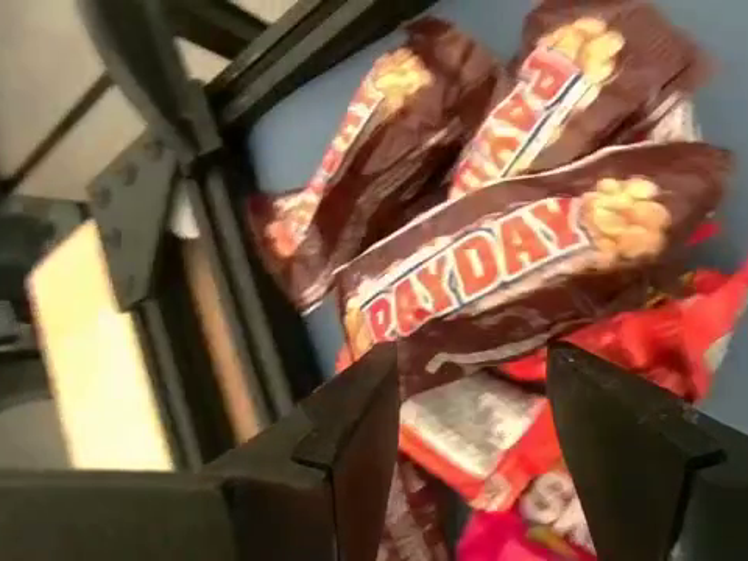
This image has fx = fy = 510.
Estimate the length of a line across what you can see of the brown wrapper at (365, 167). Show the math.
Real size ≈ 9.0 cm
Edge pixels: (271, 271), (477, 45)
Apparent size = √((477 - 271)² + (271 - 45)²) = 306 px
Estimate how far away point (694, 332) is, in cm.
10.7
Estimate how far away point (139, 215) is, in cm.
19.7
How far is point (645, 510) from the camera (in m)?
0.068
